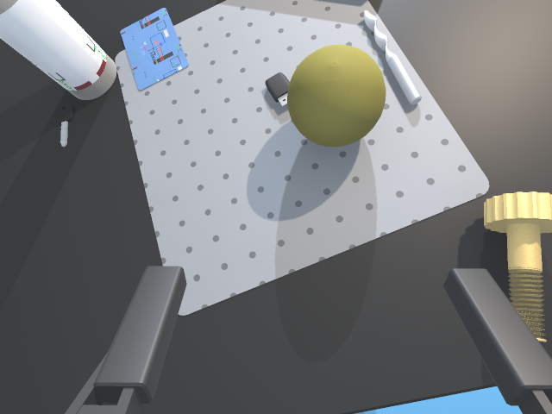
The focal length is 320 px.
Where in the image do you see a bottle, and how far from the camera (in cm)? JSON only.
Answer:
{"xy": [57, 46], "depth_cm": 26.2}

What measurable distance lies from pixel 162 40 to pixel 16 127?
0.568 feet

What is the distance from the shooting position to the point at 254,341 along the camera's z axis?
221 mm

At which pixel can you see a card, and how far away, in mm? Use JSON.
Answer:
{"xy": [153, 49], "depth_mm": 319}

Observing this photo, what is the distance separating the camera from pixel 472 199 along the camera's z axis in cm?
21.8

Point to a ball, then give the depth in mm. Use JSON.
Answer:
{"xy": [336, 96], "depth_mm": 192}

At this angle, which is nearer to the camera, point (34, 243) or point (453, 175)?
point (453, 175)

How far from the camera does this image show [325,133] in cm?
20.8

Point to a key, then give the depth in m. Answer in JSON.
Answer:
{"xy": [64, 119], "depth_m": 0.314}

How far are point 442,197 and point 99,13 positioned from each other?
39.3cm

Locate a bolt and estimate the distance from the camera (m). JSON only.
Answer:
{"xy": [523, 247], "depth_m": 0.181}

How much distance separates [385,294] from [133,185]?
0.722 ft

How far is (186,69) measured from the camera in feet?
0.996

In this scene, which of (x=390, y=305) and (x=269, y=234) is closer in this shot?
(x=390, y=305)

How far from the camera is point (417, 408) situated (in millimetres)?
735

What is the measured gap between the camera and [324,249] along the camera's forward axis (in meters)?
0.229

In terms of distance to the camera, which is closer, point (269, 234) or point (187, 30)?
point (269, 234)

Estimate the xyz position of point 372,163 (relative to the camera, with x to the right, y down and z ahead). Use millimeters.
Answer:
(72, -32, 240)

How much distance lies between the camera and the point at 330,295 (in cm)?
22.0

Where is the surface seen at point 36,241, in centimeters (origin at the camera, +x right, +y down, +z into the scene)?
(-20.9, 3.1, 28.2)

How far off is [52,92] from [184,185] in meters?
0.195

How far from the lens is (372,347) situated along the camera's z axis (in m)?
0.205

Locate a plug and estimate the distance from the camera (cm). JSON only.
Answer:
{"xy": [279, 88], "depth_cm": 26.7}
